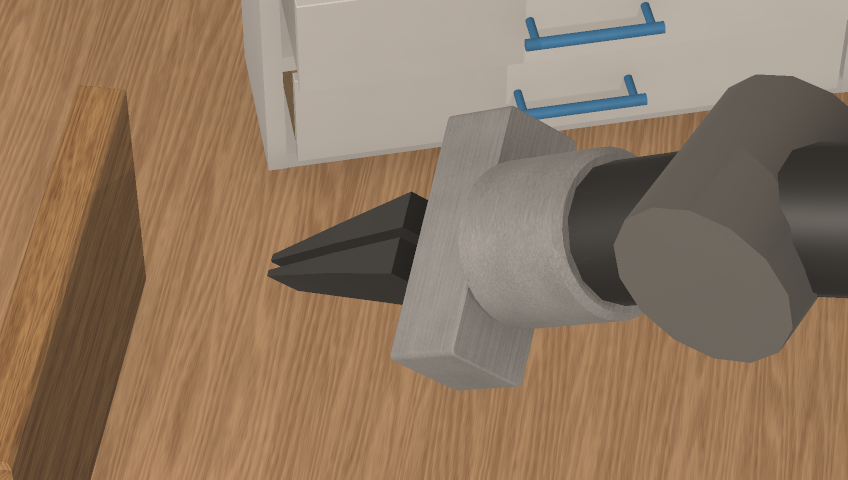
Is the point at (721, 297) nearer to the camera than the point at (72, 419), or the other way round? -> The point at (721, 297)
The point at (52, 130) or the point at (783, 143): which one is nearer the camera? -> The point at (783, 143)
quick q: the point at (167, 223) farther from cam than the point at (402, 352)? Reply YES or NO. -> YES
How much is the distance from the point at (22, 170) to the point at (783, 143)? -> Approx. 1.72 m
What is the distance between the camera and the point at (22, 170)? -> Approx. 2.70 m
